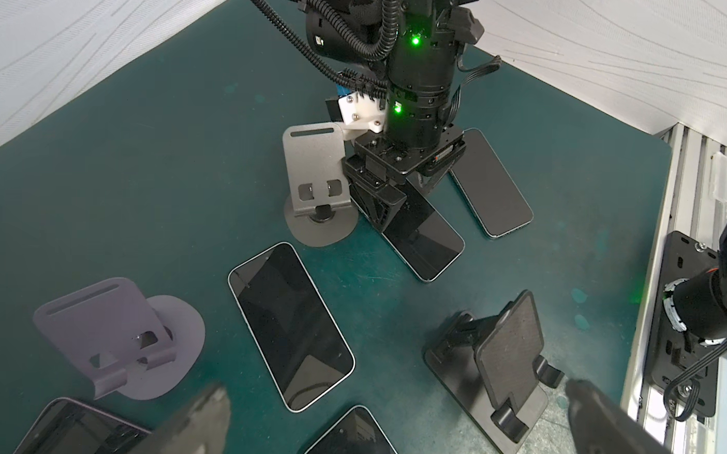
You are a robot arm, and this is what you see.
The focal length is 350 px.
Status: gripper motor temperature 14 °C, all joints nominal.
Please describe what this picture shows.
A black robotic arm reaches down to a green work surface on which several phones and stands are arranged.
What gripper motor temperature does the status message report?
14 °C
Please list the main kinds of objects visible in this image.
Phones, stands, robot arm, cables, table
I want to know how far the empty grey phone stand @ (315, 177) is from the camera. Measure in cm.
~35.0 cm.
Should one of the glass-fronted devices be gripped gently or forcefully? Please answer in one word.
Gently
